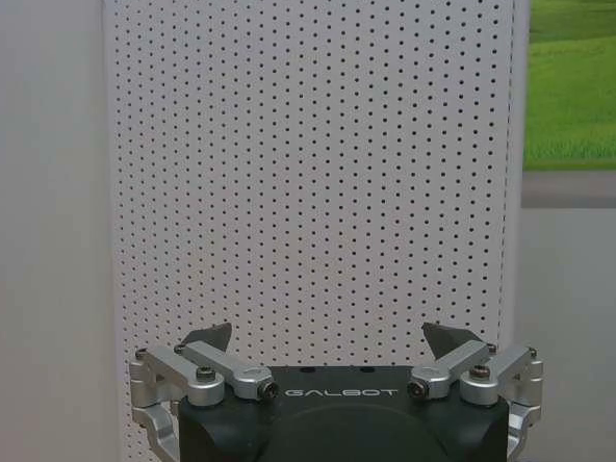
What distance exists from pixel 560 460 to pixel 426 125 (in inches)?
38.29

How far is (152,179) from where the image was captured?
55.7 cm

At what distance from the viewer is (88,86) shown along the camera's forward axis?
1.992ft

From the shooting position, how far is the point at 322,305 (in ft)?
1.698

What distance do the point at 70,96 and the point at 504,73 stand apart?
0.601 metres

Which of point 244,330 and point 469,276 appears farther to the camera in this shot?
point 244,330

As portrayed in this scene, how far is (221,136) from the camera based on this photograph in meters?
0.531

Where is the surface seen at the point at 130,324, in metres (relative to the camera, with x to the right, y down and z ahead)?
(-0.254, 0.134, 0.582)

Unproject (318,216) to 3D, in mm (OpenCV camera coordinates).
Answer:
(14, -17, 510)

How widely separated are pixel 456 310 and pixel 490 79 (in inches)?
10.55

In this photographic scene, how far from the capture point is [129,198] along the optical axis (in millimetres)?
568

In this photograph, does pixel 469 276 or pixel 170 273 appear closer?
pixel 469 276

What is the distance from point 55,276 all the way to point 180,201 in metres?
0.277

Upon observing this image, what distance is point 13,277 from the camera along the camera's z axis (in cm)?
66.9

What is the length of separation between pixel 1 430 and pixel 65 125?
53.9 cm

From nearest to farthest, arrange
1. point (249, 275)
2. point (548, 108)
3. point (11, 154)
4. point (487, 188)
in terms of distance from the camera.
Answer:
1. point (487, 188)
2. point (249, 275)
3. point (11, 154)
4. point (548, 108)

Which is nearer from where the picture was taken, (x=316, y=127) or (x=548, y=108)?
(x=316, y=127)

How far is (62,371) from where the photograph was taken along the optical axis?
66.2 centimetres

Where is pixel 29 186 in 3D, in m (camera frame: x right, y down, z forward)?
(-0.443, -0.070, 0.647)

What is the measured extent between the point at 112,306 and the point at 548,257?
3.036 feet

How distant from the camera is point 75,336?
65.0cm

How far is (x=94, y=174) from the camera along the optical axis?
0.617m

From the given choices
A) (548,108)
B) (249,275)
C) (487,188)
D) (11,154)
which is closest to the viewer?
(487,188)
